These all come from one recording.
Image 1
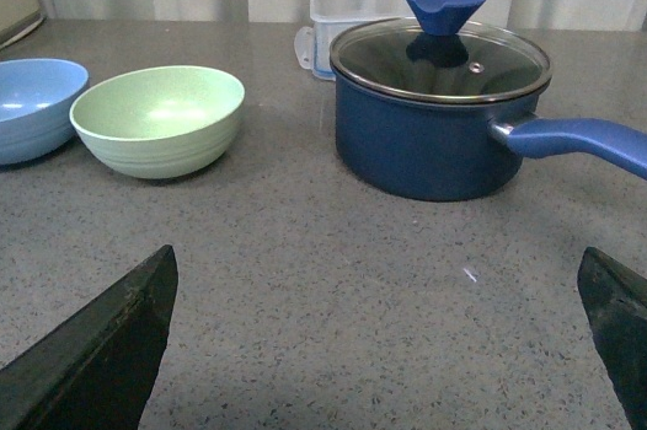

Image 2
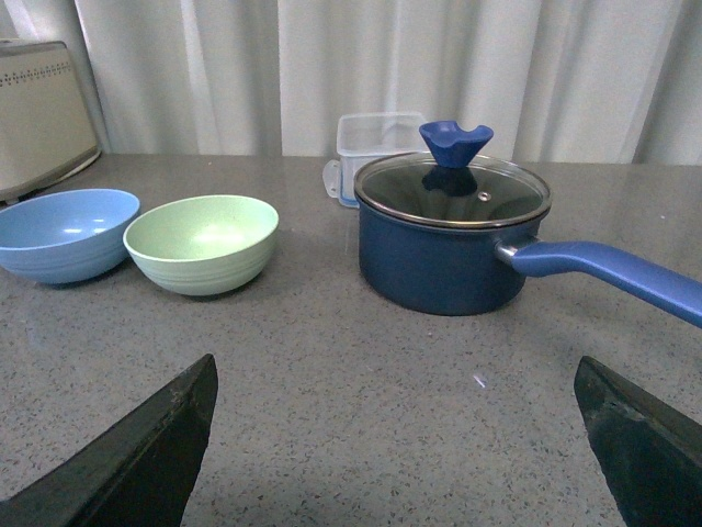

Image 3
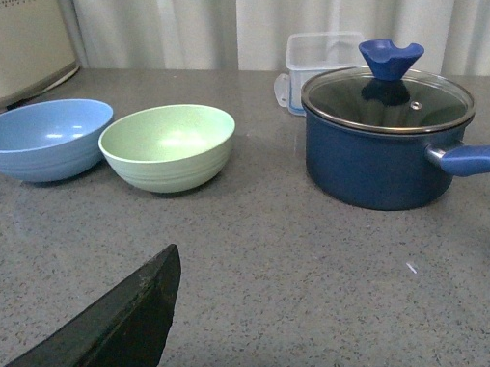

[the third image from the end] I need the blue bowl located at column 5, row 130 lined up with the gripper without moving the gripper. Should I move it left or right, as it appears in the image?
Right
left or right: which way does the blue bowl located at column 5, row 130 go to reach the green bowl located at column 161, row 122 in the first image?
Right
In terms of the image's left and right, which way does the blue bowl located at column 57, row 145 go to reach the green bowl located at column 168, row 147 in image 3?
Right
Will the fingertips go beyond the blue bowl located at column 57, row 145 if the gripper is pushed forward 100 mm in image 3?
No
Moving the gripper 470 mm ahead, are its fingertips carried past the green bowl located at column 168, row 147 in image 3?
Yes
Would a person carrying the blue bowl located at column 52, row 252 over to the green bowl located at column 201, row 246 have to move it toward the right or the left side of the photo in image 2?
Right
